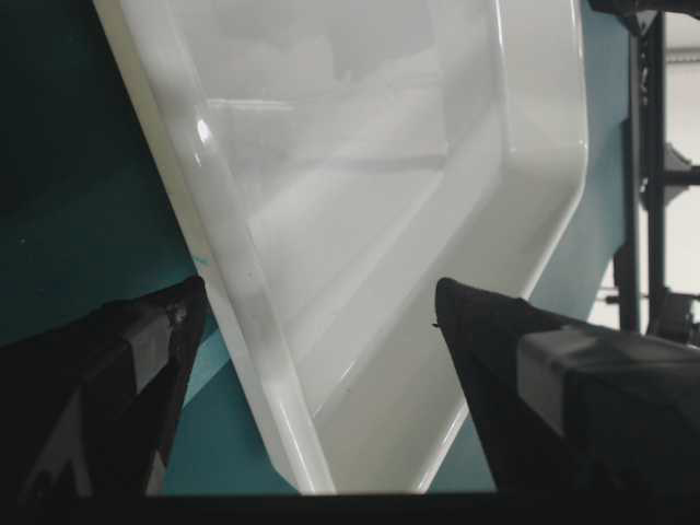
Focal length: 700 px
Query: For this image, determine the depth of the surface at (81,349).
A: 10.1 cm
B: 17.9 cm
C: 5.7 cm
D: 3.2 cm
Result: A
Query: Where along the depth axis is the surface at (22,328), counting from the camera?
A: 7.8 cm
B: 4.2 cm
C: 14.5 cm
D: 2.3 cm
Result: C
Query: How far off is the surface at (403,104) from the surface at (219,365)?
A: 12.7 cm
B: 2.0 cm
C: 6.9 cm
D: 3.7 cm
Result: A
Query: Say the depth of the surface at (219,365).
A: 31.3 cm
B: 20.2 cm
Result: B
